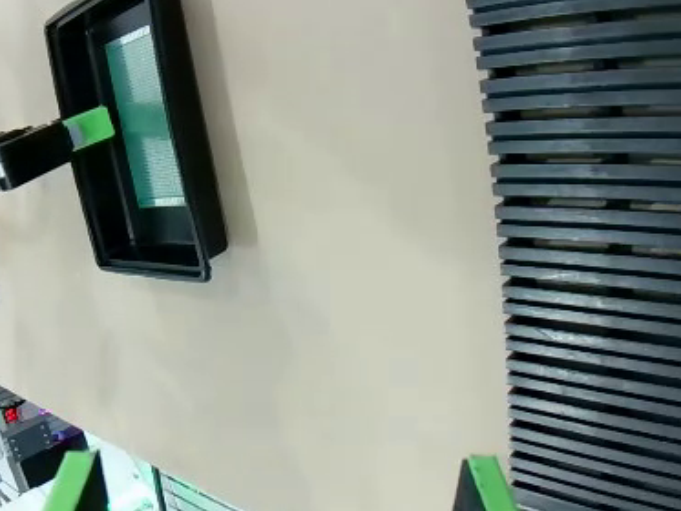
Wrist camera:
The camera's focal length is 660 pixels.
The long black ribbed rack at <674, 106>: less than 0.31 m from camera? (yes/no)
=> Yes.
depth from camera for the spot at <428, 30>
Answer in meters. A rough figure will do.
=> I'd estimate 0.27 m.
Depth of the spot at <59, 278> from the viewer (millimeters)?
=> It's roughly 595 mm from the lens.
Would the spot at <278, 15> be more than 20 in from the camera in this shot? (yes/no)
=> No.
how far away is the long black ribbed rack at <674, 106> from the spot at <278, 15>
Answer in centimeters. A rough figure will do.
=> ~20 cm
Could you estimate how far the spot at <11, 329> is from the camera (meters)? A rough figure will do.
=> About 0.75 m from the camera.
